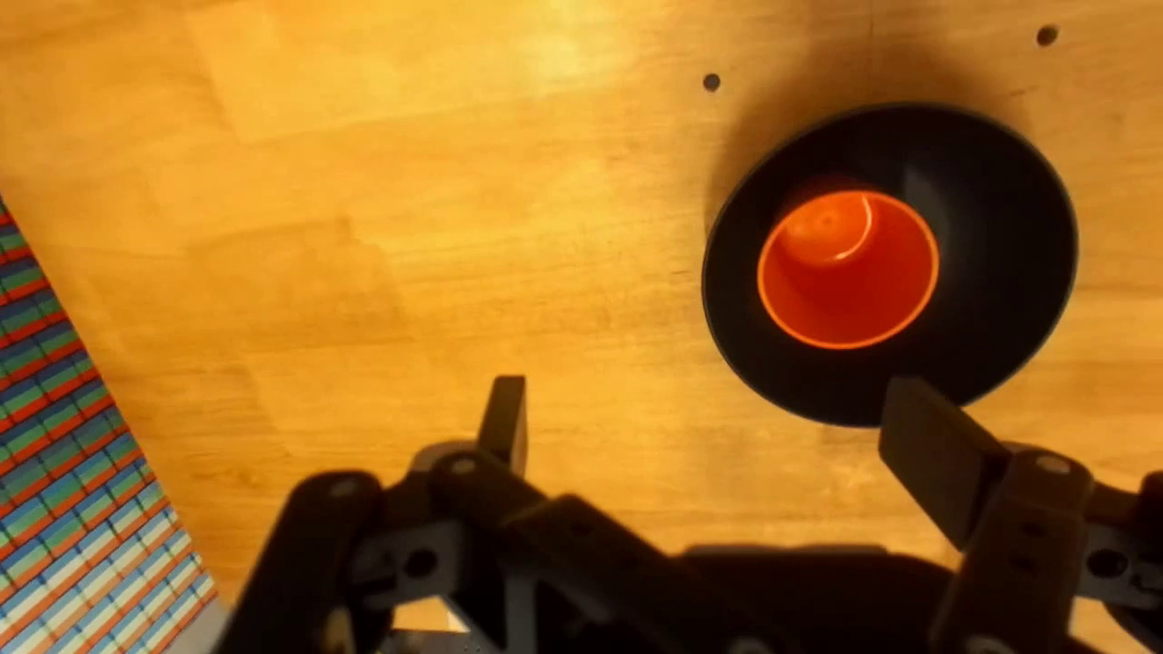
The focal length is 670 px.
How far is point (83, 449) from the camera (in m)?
0.833
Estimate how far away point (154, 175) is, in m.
0.470
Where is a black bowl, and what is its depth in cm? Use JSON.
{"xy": [1008, 237], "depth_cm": 34.6}
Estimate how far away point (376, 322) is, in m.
0.491
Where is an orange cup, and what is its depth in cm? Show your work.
Pixel: (849, 291)
Opposite edges: (848, 190), (848, 349)
Span in the image = 349 - 190 = 159 px
True span ≈ 9.3 cm
Distance from the camera = focal length · true span / span in the image = 670 · 9.3 / 159 = 39.2 cm
